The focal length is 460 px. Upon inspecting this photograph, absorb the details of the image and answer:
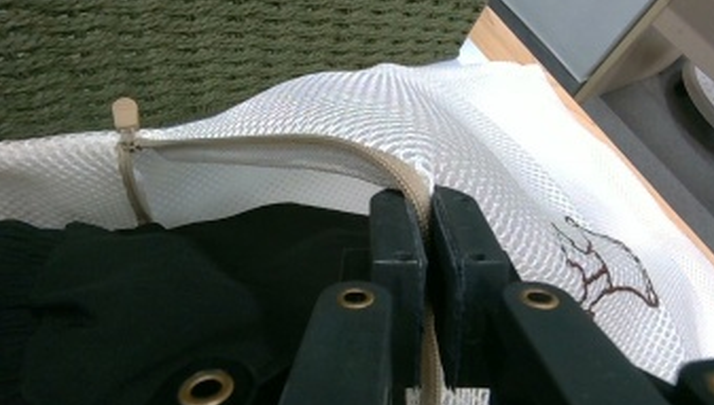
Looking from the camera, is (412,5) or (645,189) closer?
(412,5)

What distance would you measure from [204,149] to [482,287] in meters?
0.127

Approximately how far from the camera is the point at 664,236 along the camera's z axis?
348 mm

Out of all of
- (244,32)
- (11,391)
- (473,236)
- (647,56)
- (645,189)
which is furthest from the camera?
(647,56)

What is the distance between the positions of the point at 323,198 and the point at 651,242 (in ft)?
0.954

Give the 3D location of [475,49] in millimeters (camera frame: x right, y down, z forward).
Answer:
(110, -142, 420)

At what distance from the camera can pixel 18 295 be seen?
0.524 ft

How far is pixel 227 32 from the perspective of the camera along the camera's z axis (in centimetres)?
26.0

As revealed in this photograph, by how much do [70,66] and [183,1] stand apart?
0.062 metres

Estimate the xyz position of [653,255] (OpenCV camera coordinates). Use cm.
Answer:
(22.3, 4.0, 33.5)

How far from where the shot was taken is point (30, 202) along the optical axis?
19.1 cm

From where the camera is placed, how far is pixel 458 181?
16.2cm

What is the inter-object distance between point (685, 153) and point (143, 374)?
175.7cm

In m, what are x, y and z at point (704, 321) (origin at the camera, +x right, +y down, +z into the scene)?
(0.245, 0.084, 0.312)

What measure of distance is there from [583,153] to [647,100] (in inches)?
58.20

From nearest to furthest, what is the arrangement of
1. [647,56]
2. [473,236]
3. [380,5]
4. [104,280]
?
[473,236] → [104,280] → [380,5] → [647,56]

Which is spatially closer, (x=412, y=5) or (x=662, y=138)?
(x=412, y=5)

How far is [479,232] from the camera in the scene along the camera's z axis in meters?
0.086

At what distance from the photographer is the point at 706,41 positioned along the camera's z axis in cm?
111.4

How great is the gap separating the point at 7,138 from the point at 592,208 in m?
0.376

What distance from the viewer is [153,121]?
0.283m

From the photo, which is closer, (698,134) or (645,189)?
(645,189)

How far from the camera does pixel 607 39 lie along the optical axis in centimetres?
130.0
